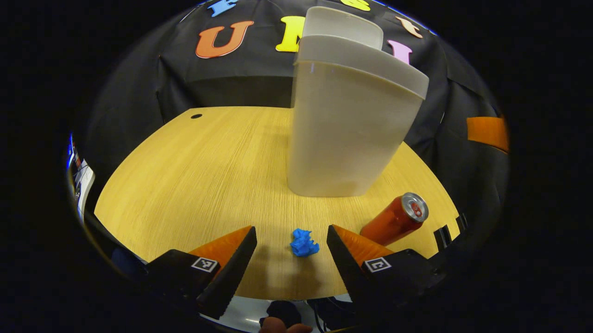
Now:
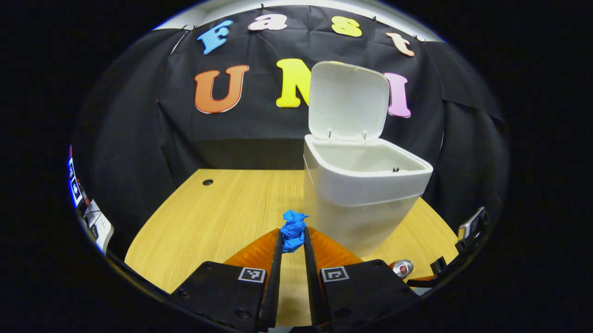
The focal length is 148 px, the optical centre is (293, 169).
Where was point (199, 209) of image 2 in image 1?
[180, 137]
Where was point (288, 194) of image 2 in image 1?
[277, 123]
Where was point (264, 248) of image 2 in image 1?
on the gripper
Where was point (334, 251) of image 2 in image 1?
on the gripper
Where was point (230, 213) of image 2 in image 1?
[210, 137]
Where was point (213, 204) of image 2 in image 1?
[195, 132]
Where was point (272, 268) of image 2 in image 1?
on the gripper
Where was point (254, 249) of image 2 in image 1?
on the gripper
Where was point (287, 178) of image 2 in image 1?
[278, 115]
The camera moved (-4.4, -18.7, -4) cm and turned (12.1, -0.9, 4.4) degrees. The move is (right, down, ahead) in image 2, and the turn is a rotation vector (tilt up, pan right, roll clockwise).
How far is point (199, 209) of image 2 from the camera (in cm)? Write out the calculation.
Match in image 1: (180, 137)
Lens distortion: too large to triangulate
Depth ≈ 46.8 cm
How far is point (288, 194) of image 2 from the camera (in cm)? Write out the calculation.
Match in image 1: (277, 123)
Lens distortion: too large to triangulate
Depth ≈ 60.6 cm
